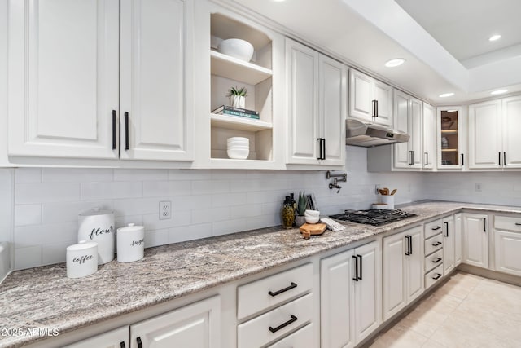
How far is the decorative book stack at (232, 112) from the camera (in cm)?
156.5
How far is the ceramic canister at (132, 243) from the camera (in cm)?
124.0
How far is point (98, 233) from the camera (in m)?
1.21
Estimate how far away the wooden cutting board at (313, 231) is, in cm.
174.6
